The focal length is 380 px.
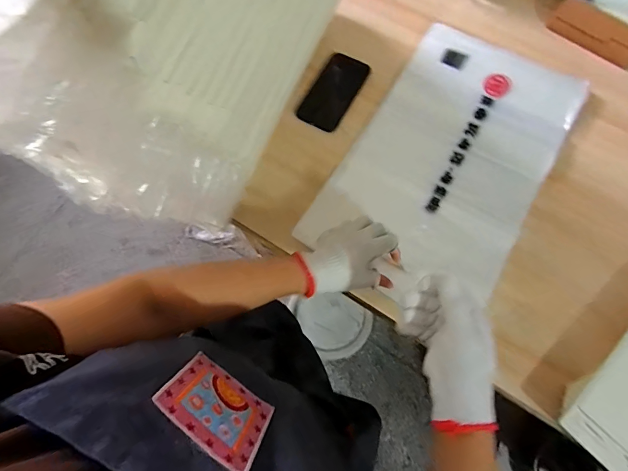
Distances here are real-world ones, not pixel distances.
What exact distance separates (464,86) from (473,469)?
0.568m

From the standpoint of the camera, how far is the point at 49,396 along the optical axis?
8.44 inches

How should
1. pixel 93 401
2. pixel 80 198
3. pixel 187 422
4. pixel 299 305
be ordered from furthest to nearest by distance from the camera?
pixel 299 305 > pixel 80 198 > pixel 187 422 > pixel 93 401

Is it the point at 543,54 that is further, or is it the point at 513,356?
the point at 543,54

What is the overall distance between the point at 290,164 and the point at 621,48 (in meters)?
0.584

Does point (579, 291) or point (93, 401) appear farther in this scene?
point (579, 291)

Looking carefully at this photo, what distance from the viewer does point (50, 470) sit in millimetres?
189

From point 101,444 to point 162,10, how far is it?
0.924 ft

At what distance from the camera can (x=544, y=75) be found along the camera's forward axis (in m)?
0.662

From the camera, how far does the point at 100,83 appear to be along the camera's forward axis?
0.825 feet

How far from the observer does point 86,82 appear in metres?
0.244

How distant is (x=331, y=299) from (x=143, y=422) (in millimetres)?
938

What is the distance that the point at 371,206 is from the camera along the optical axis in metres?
0.598

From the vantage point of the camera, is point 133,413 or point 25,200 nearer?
point 133,413

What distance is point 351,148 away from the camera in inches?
25.34

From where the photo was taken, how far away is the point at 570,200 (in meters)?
0.601

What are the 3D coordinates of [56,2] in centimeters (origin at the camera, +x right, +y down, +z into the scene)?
(-14.0, -12.7, 20.9)

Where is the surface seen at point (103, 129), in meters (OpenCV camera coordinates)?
(-0.148, -0.075, 0.270)

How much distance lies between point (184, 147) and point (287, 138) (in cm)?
30.7

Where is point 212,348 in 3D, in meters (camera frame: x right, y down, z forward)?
(-0.097, 0.107, 0.365)

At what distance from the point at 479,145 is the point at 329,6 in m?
0.334

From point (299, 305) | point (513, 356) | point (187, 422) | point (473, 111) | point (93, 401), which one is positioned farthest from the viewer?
point (299, 305)

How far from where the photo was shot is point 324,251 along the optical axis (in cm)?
50.7
